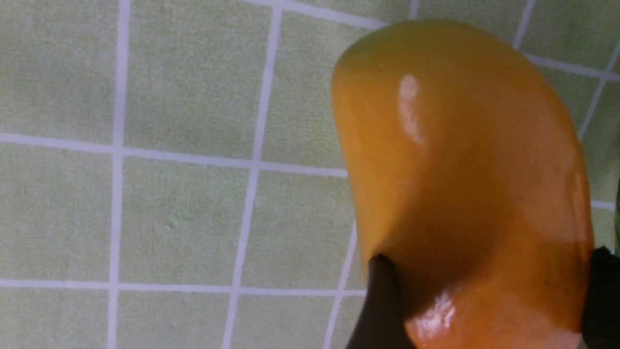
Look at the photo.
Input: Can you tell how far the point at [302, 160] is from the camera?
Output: The camera is 14 cm from the point at [302, 160].
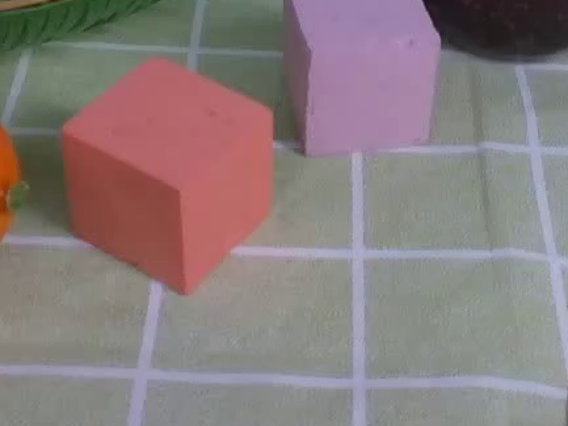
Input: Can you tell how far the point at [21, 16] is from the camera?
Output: The camera is 31 cm from the point at [21, 16].
